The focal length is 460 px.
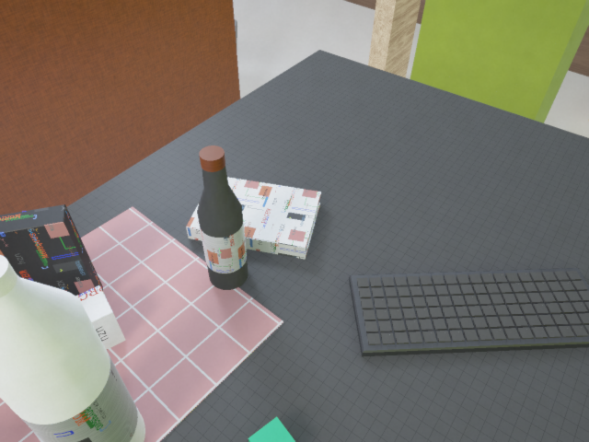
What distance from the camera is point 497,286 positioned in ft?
2.27

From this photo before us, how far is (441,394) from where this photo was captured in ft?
1.93

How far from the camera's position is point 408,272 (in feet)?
2.38

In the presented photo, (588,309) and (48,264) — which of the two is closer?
(48,264)

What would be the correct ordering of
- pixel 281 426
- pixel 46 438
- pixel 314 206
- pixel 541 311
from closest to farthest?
pixel 46 438, pixel 281 426, pixel 541 311, pixel 314 206

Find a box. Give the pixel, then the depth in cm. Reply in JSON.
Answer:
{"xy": [47, 250], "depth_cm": 57.8}

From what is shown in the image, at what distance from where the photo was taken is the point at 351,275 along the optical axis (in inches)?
27.66

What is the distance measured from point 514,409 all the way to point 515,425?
0.83 inches

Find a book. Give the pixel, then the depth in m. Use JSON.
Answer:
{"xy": [272, 217], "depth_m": 0.770}

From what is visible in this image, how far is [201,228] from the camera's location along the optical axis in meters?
0.62

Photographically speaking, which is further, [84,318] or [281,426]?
[281,426]

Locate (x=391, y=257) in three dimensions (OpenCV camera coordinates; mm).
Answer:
(156, 59, 748)

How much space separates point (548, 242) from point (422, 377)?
0.35 metres

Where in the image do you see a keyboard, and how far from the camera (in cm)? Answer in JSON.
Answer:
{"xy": [470, 311], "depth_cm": 65.6}

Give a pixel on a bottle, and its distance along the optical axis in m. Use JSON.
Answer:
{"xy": [221, 223], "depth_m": 0.598}

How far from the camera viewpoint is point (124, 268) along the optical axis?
724mm

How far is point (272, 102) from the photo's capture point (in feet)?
3.54

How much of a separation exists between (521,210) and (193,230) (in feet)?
1.89

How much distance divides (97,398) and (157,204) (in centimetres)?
45.6

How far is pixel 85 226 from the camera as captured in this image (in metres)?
0.79

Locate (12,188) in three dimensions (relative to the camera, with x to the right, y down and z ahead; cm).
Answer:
(-65.1, -7.5, 107.1)
